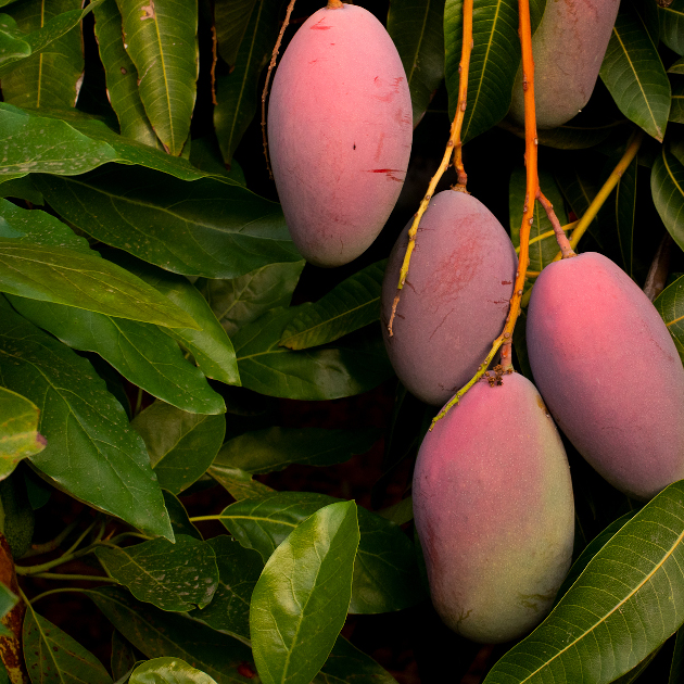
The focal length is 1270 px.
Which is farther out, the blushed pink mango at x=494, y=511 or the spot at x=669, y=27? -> The farther one is the spot at x=669, y=27.
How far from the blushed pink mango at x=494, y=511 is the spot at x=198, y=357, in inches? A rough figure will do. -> I get 6 in.
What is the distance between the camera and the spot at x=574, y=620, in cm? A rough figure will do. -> About 57 cm.
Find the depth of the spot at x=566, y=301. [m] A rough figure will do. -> Looks like 0.59 m.
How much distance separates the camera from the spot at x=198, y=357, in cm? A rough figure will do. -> 61 cm or so.
